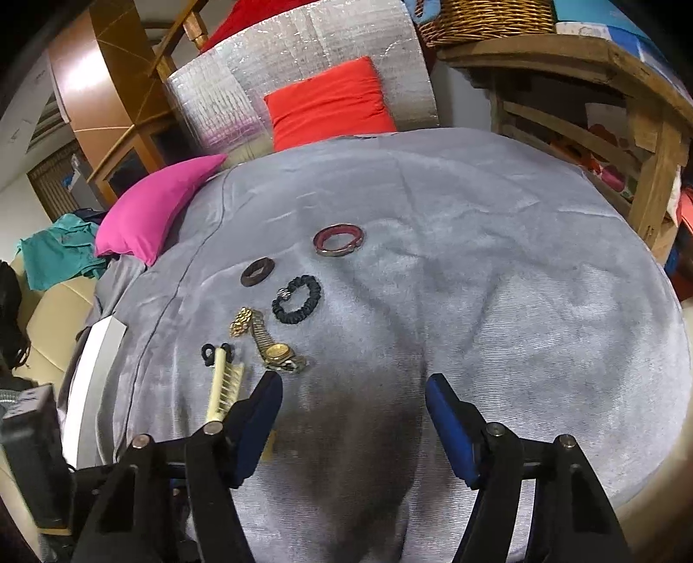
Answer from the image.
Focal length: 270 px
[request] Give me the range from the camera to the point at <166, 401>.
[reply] approximately 0.243 meters
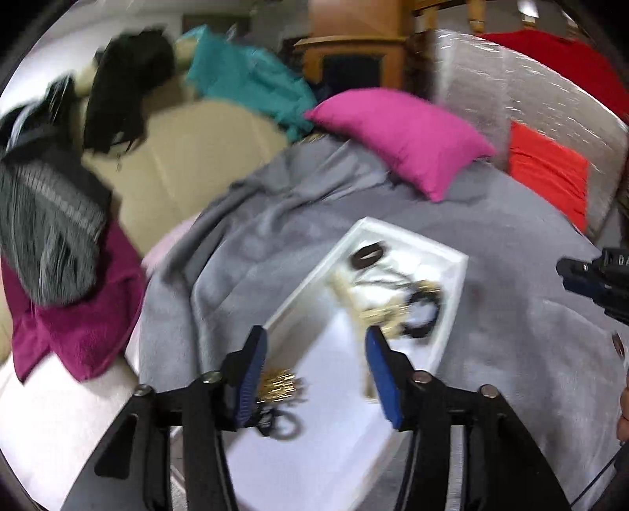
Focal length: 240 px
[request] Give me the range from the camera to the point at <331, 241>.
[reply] approximately 0.343 meters
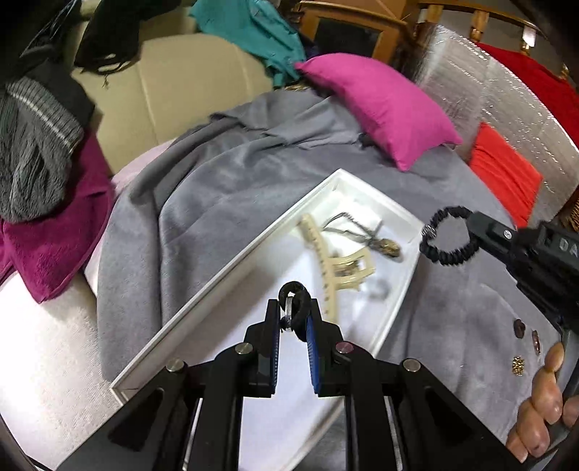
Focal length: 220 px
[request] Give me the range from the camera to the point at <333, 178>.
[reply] approximately 0.261 meters
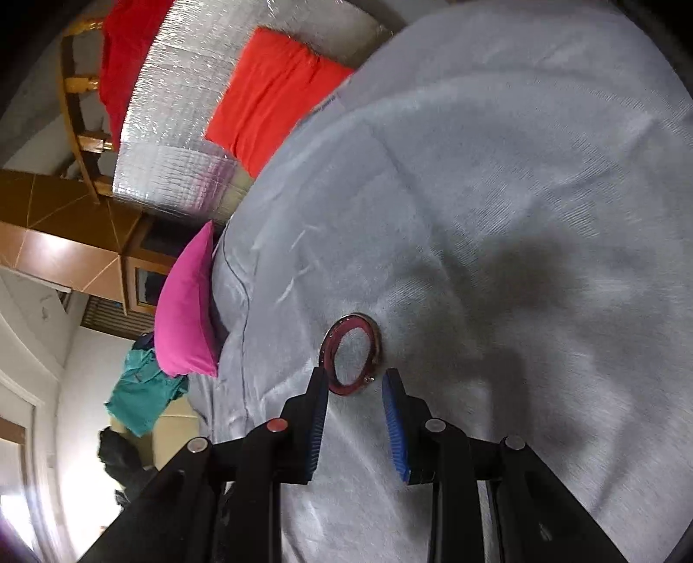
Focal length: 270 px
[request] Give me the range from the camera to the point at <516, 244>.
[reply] approximately 0.116 meters
